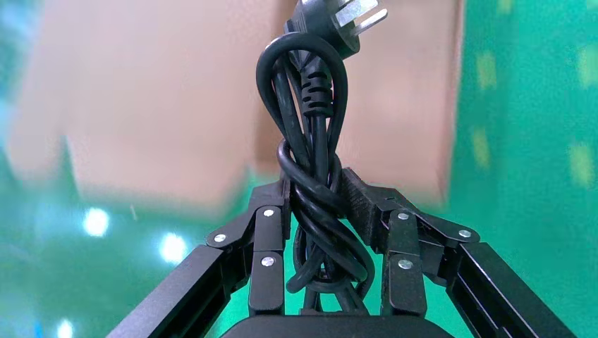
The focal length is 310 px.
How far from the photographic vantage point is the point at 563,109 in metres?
0.225

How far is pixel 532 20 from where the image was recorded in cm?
24.4

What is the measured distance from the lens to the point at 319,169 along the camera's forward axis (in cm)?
14.1

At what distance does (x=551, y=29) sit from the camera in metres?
0.237

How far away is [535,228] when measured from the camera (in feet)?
0.730

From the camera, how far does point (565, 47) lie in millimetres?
231

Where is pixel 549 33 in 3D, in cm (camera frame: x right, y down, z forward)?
(19.5, -10.9, 23.7)

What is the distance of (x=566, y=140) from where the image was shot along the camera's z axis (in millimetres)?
222

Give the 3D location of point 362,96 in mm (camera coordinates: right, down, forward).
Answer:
(61, -75, 302)

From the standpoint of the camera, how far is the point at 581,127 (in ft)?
0.718

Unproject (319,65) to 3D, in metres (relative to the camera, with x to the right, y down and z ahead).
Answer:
(0.008, -0.047, 0.135)

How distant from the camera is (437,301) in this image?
0.249m
